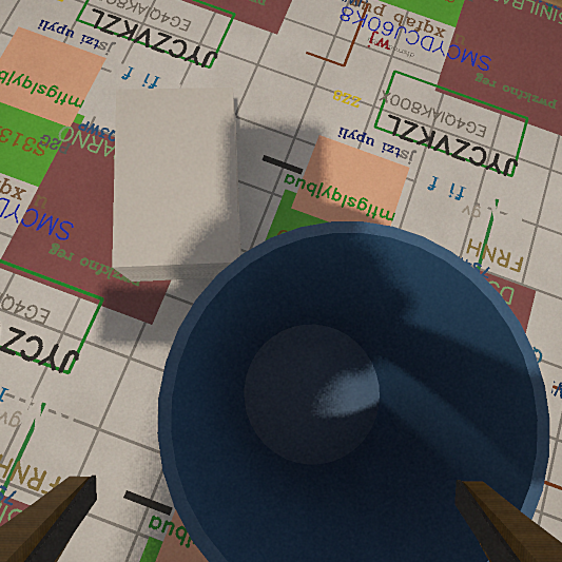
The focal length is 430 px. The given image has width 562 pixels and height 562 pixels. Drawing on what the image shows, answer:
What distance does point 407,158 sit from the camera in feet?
0.693

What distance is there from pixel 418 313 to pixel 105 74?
186 mm

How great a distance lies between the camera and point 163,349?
187 millimetres

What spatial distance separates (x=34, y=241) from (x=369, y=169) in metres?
0.158

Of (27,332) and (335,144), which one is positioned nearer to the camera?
(27,332)

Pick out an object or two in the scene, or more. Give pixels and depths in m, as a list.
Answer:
- cup [348,408]: 0.182 m
- block [175,183]: 0.174 m

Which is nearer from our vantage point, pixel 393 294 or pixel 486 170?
pixel 393 294

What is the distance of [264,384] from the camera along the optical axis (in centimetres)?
18.2

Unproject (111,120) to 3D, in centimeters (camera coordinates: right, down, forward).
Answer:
(-8.1, -7.6, 20.7)

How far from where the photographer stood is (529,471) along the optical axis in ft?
0.324

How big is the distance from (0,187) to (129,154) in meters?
0.070

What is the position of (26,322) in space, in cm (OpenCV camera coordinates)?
(-10.9, 1.8, 18.6)

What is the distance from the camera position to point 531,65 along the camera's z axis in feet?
0.741

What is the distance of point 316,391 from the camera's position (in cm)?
18.2

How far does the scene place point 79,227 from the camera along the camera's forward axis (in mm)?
196

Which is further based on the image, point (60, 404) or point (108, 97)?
point (108, 97)

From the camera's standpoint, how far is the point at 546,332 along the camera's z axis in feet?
0.646

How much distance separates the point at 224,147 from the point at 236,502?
131 millimetres
